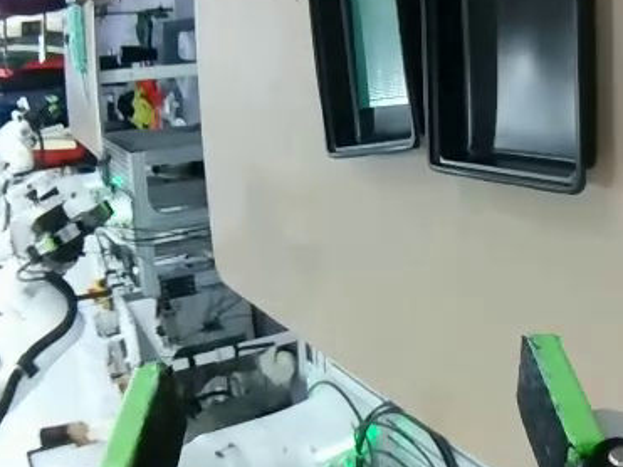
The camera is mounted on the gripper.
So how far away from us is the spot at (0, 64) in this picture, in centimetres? Approximately 333.4 cm
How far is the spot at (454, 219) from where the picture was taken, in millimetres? Approximately 455 mm
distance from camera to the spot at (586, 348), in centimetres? Approximately 35.7 cm
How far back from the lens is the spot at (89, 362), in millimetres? Approximately 2477 mm
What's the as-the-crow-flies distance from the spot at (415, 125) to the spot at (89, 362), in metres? Approximately 2.365 m
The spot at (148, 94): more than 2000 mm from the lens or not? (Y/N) Y
